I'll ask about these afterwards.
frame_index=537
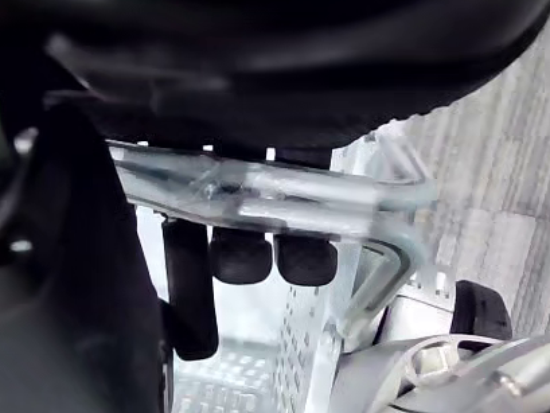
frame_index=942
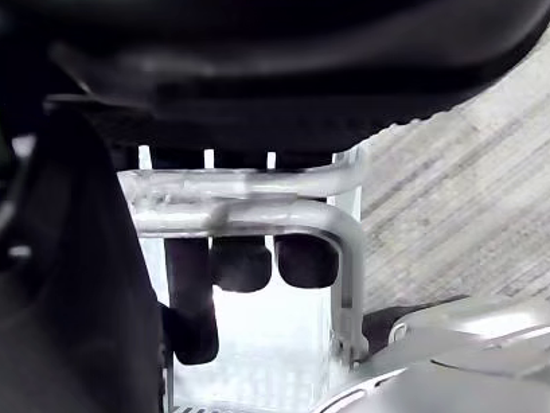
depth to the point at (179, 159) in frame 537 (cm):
9.2
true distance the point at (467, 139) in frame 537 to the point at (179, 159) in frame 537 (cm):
63.9
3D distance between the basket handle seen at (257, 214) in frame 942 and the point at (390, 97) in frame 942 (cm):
4.1
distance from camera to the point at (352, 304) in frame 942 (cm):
11.9
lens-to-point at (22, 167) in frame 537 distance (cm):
4.8
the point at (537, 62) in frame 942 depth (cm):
58.4
